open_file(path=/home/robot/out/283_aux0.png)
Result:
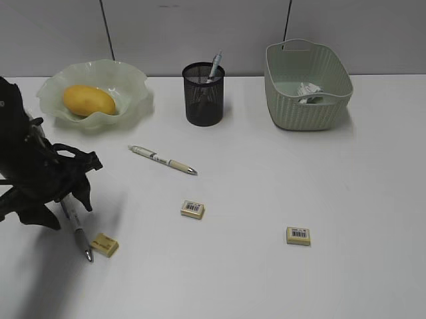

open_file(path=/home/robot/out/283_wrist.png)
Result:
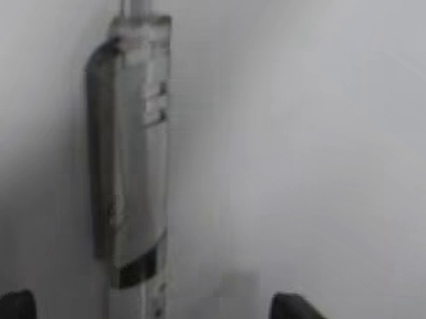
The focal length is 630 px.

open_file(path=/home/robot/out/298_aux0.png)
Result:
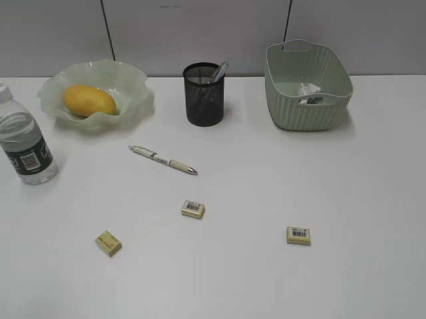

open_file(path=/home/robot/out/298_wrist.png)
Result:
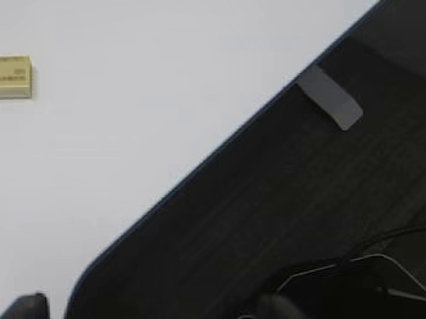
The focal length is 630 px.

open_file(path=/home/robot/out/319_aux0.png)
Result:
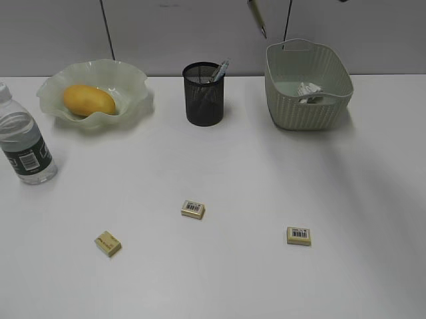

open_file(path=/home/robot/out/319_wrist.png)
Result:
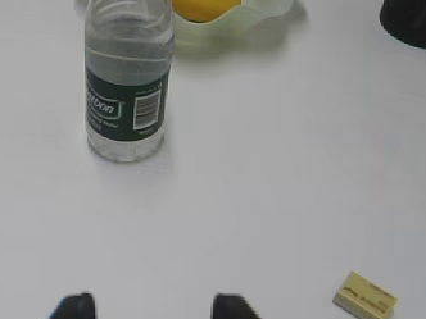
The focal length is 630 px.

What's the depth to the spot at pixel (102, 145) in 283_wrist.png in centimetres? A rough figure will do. approximately 12 cm
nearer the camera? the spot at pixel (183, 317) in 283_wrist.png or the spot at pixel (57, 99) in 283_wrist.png the spot at pixel (57, 99) in 283_wrist.png
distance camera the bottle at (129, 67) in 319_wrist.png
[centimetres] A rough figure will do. approximately 40 cm
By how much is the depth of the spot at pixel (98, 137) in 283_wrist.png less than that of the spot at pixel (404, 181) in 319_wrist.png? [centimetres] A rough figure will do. 37 cm
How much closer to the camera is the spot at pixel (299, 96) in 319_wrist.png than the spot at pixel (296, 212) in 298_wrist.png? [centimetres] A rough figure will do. 51 cm
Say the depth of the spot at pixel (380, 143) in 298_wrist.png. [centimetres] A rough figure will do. approximately 113 cm
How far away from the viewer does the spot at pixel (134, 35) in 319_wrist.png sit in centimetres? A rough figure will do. approximately 39 cm
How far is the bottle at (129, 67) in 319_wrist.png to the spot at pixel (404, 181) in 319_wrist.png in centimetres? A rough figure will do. approximately 23 cm
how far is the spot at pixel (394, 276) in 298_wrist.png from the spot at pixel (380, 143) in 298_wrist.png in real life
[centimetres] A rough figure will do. approximately 26 cm
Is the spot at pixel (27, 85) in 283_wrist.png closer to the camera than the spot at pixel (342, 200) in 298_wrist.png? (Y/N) Y
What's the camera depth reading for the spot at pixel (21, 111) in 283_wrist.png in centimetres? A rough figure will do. approximately 12 cm
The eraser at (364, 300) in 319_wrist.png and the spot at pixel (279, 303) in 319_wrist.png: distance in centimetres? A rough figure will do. approximately 5 cm
